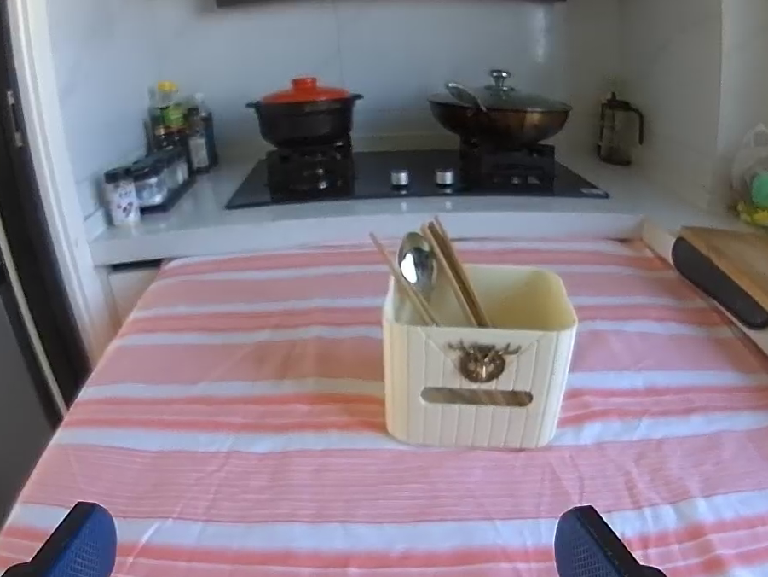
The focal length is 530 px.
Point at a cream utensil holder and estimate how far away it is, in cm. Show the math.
Position in the image: (457, 384)
Edges: (383, 354), (570, 359)
Size in the image = sqrt((570 - 383)**2 + (359 - 354)**2) = 187 px
Physical size ~ 15.6 cm
Distance from the camera = focal length * physical size / size in the image = 530 * 15.6 / 187 = 44.2 cm
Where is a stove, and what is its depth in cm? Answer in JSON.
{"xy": [334, 172], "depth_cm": 105.0}
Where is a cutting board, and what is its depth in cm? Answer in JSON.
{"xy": [765, 265], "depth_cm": 59.0}
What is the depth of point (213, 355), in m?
0.623
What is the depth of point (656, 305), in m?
0.653
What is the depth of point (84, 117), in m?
0.841
